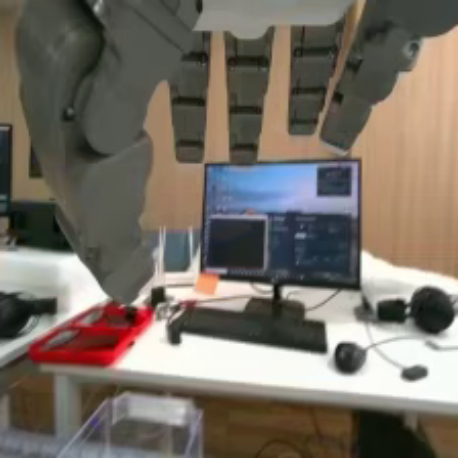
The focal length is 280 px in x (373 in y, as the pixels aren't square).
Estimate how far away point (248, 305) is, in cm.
99.9
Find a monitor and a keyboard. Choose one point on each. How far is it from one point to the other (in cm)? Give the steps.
Monitor: at (283, 223), depth ≈ 96.4 cm
Keyboard: at (250, 328), depth ≈ 80.8 cm
Gap in the image plane ≈ 25.9 cm
Depth gap = 96.4 - 80.8 = 15.6 cm
Total distance = sqrt(gap in the image plane^2 + depth gap^2) = sqrt(25.9^2 + 15.6^2) = 30.2 cm
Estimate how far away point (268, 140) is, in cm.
266.8
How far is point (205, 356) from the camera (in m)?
0.687
